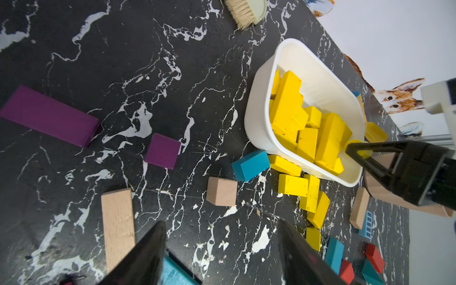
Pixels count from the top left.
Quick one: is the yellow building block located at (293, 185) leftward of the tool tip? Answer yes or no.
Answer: no
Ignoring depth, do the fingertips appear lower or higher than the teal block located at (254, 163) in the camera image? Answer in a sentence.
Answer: In the camera image, the fingertips appear lower than the teal block located at (254, 163).
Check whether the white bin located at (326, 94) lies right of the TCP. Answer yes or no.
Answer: yes
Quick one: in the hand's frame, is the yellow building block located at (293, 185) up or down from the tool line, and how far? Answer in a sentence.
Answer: The up/down move of the end effector in its own frame that lines it up with the yellow building block located at (293, 185) is 0.101 m down.
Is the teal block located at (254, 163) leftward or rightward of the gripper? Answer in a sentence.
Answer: In this image, the teal block located at (254, 163) sits on the gripper's right.
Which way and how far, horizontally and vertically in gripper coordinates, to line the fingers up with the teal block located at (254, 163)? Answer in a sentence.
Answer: To line the gripper up with the teal block located at (254, 163) in its own frame, it should move 0.044 m right and 0.042 m down.
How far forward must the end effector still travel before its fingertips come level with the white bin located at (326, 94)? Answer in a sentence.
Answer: For the fingertips to be even with the white bin located at (326, 94), the arm must advance 0.249 m.
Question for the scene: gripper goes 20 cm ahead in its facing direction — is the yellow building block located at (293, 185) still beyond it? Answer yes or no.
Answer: no
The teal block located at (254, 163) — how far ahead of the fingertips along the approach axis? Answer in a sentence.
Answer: The forward offset of the teal block located at (254, 163) from the gripper's fingertips along the tool axis is 0.123 m.
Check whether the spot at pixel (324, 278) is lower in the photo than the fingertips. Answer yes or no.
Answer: Yes.
